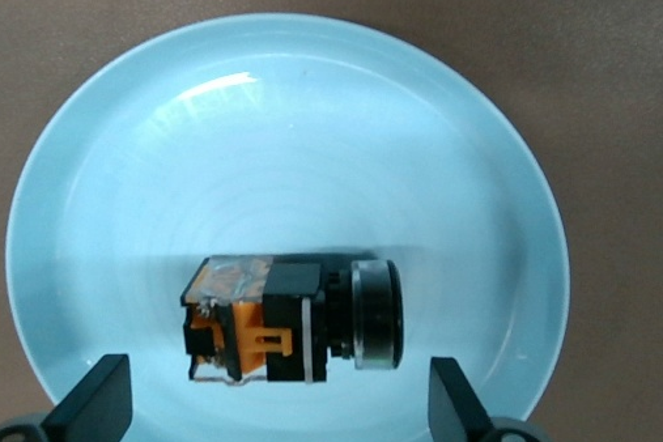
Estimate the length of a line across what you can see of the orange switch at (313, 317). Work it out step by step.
Real size ≈ 6.6 cm
Edges: (185, 321), (403, 315)
Apparent size = √((403 − 185)² + (321 − 315)²) = 218 px
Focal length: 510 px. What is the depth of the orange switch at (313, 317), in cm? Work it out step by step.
Distance = focal length × real size / apparent size = 510 × 6.6 / 218 = 15.4 cm
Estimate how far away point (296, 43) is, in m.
0.15
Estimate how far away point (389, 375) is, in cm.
18.9
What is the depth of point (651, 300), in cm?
17.7
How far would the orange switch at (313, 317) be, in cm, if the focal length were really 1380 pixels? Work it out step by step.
Distance = focal length × real size / apparent size = 1380 × 6.6 / 218 = 41.8 cm
